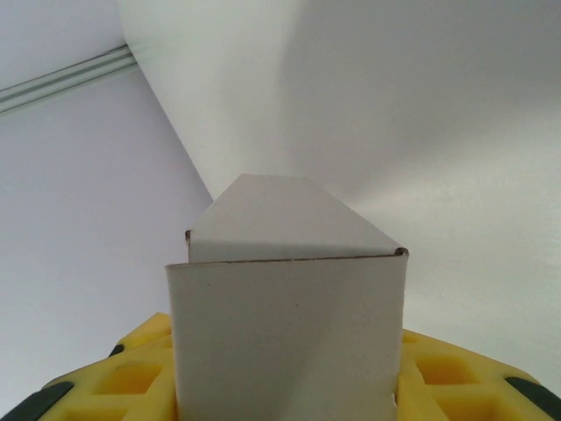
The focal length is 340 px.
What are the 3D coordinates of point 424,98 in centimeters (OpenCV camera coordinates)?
(6.0, -4.7, 14.4)

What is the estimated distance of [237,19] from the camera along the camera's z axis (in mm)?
246

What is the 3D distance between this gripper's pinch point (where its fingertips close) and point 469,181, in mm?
106

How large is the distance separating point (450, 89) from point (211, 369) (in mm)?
129

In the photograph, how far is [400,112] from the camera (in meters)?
0.160

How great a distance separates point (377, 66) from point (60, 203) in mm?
699

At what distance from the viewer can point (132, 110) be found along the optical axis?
2.316 feet

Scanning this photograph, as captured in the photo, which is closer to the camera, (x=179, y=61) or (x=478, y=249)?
(x=478, y=249)

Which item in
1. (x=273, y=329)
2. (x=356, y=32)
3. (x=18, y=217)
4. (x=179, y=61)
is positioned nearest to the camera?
(x=273, y=329)

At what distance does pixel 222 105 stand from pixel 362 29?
24.1 centimetres

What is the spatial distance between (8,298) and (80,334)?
0.144 meters

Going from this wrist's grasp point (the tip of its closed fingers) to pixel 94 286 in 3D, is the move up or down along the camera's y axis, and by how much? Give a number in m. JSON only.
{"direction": "down", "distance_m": 0.119}

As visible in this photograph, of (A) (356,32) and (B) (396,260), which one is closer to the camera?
(B) (396,260)

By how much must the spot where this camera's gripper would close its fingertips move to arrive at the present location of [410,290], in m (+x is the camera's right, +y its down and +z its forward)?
(0.085, 0.019, 0.136)

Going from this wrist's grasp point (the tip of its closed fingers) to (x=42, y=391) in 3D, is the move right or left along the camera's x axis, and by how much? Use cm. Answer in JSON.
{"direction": "left", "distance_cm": 4.3}

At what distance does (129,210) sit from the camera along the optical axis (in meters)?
0.708

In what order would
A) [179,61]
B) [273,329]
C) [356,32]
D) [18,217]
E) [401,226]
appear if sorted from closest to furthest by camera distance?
[273,329] → [356,32] → [401,226] → [179,61] → [18,217]

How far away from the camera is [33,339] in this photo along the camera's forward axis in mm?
653

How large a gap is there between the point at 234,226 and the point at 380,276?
0.030 meters

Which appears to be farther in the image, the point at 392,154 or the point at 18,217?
the point at 18,217

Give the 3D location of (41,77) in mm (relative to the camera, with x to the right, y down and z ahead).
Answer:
(-453, -249, 637)

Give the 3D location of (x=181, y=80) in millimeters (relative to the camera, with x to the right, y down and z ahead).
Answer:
(-139, -177, 465)

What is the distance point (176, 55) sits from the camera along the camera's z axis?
16.58 inches

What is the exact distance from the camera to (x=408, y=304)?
9.55 inches

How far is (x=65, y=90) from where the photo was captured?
66.2cm

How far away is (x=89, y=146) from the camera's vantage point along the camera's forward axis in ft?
2.230

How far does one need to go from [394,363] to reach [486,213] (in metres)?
0.111
